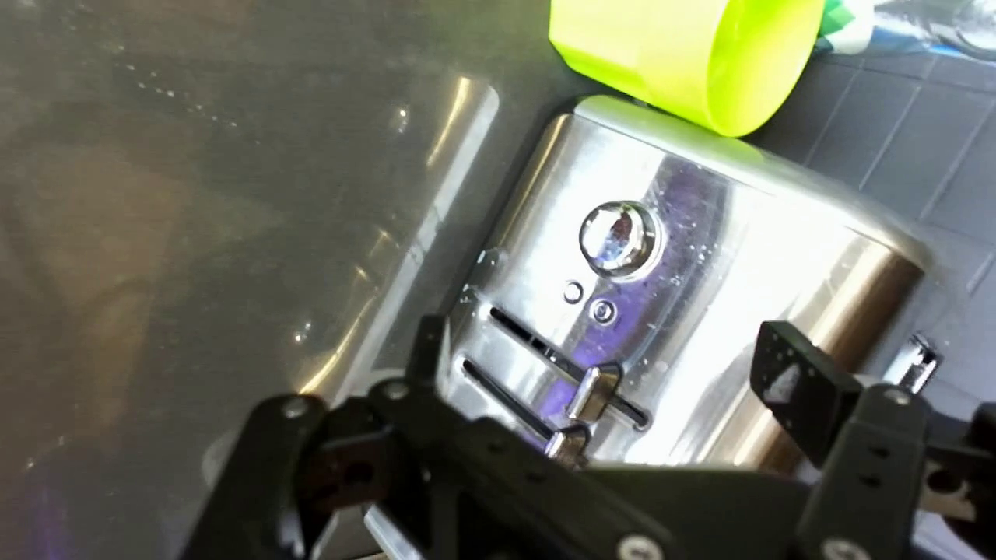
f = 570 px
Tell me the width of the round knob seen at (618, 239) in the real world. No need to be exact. 4 cm
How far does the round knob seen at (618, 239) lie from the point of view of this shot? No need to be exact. 26 cm
